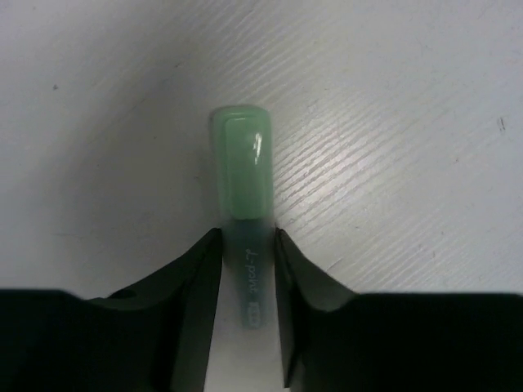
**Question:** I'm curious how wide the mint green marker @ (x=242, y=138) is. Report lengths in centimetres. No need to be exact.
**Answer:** 2 centimetres.

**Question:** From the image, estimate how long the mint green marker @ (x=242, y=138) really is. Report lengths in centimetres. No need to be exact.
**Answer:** 10 centimetres.

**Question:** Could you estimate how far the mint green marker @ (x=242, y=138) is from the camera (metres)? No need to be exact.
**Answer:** 0.13 metres.

